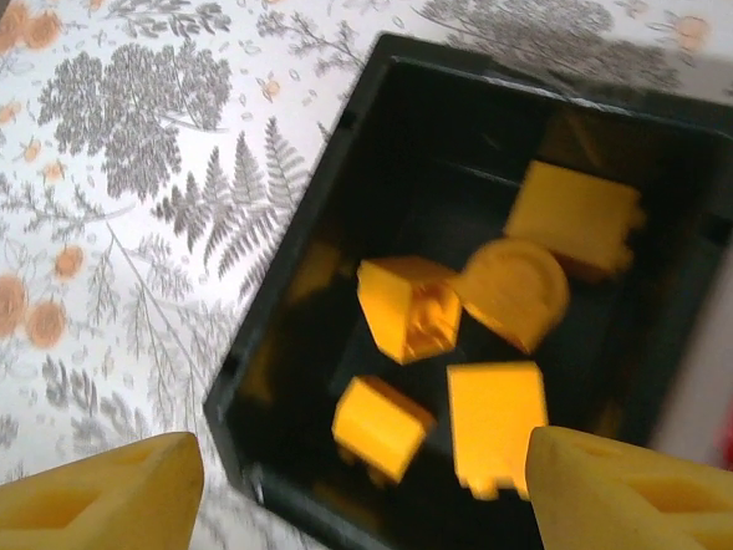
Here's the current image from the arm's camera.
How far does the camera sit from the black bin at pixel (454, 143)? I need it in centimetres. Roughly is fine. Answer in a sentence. From the viewpoint of this photo, the black bin at pixel (454, 143) is 20 centimetres away.
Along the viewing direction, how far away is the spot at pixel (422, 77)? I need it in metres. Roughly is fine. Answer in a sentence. From where the picture was taken, the spot at pixel (422, 77) is about 0.16 metres away.
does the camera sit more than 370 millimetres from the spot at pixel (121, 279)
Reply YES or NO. NO.
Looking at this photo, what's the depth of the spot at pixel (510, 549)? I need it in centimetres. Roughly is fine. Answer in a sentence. Along the camera's viewing axis, the spot at pixel (510, 549) is 19 centimetres out.
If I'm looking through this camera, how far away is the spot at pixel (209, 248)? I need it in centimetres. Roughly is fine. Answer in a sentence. The distance from the camera to the spot at pixel (209, 248) is 26 centimetres.
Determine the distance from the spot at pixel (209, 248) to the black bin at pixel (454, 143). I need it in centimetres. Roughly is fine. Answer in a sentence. Measured point to point, the spot at pixel (209, 248) and the black bin at pixel (454, 143) are 14 centimetres apart.
